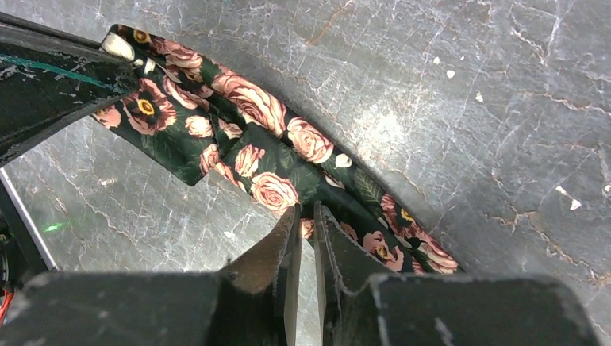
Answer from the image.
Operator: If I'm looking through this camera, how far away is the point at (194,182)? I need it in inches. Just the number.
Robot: 5.9
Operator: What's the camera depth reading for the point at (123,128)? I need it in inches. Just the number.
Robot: 5.6
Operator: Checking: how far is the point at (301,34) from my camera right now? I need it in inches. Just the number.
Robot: 6.1
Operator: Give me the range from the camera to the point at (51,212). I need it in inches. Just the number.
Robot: 10.8
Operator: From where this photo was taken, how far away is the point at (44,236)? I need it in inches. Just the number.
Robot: 11.1
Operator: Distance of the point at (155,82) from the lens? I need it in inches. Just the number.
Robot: 5.4
